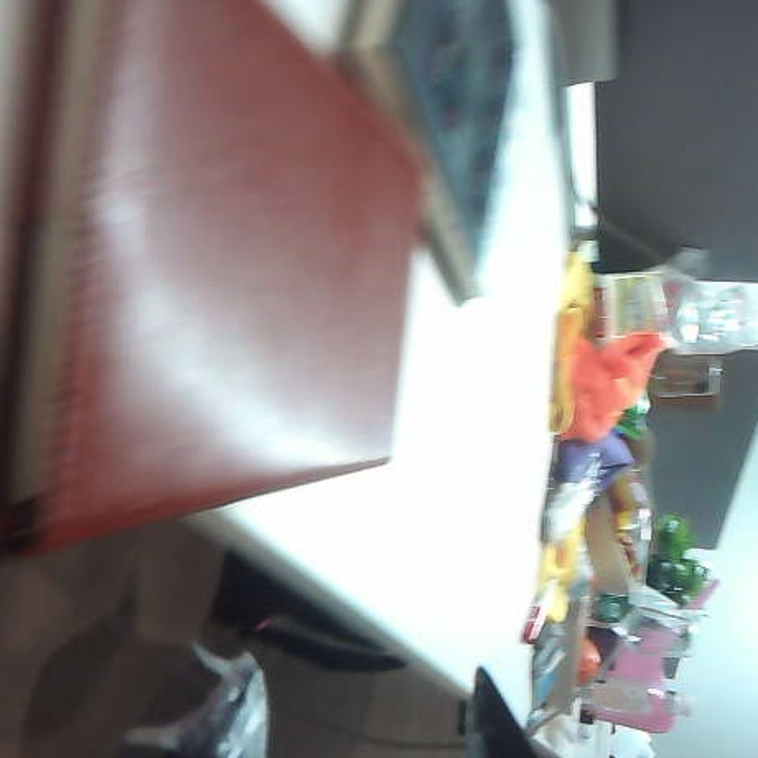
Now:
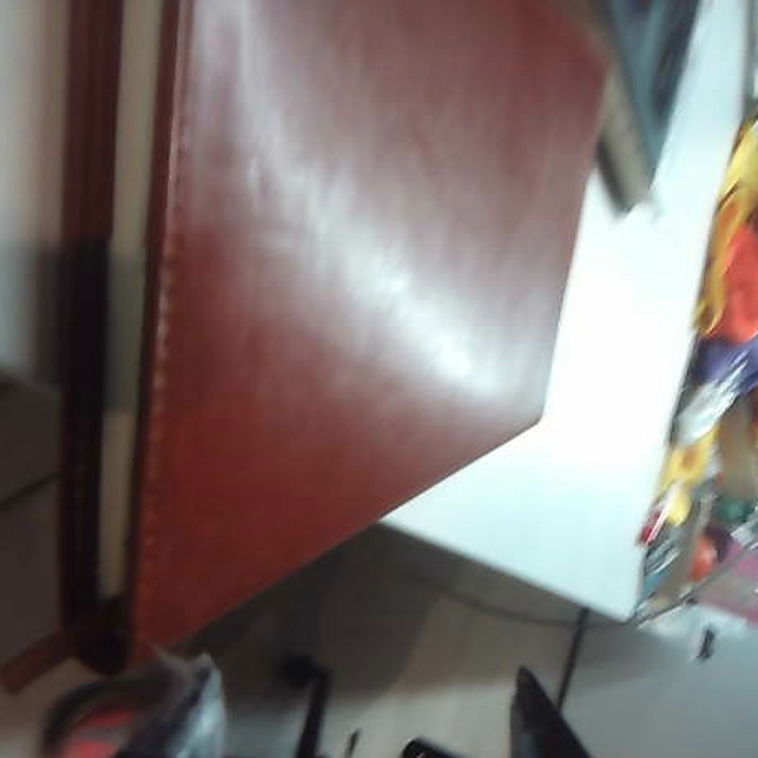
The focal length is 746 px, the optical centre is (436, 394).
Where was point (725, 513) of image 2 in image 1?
[604, 614]
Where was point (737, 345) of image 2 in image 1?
[590, 444]
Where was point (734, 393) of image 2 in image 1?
[593, 489]
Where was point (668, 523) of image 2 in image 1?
[548, 621]
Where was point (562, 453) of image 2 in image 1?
[429, 519]
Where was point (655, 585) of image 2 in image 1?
[545, 692]
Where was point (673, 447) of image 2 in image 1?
[545, 542]
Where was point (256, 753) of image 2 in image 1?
out of view
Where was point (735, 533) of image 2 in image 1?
[615, 630]
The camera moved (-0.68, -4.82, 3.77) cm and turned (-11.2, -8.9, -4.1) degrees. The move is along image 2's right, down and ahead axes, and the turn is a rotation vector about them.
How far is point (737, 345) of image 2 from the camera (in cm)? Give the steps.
Same point in image 1: (590, 444)
Lens distortion: small
With the camera's turn undone = (590, 444) rotated by (11.2, 8.9, 4.1) degrees = (718, 312)
Parallax in y = 312 - 345 = -33 px
Pixels from centre = 312 - 394 = -82 px
Depth = (focal length × move down - pixels from centre × move ahead) / parallax = (746 × (-4.82) - (-82) × 3.77) / (-33) = (-3595.72 - (-309.14)) / (-33) = -3286.58 / (-33) = 99.6 cm
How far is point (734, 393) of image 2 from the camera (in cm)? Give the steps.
Same point in image 1: (593, 489)
Lens distortion: small
With the camera's turn undone = (593, 489) rotated by (11.2, 8.9, 4.1) degrees = (715, 359)
Parallax in y = 359 - 393 = -34 px
Pixels from centre = 359 - 394 = -35 px
Depth = (focal length × move down - pixels from centre × move ahead) / parallax = (746 × (-4.82) - (-35) × 3.77) / (-34) = (-3595.72 - (-131.95)) / (-34) = -3463.77 / (-34) = 101.9 cm
